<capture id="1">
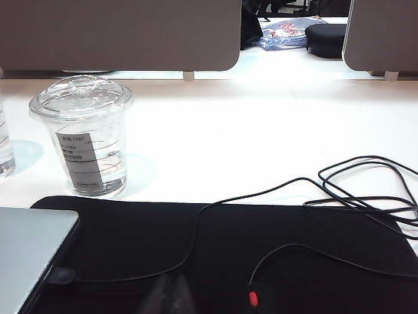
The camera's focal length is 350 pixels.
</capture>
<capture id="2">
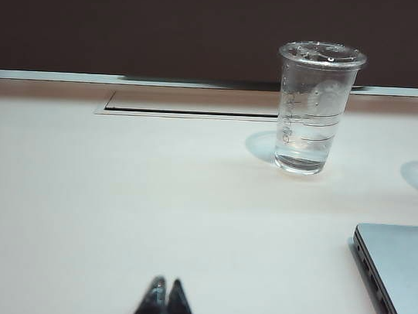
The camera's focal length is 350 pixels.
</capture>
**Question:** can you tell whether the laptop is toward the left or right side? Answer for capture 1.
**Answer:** left

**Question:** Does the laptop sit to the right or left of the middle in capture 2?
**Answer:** right

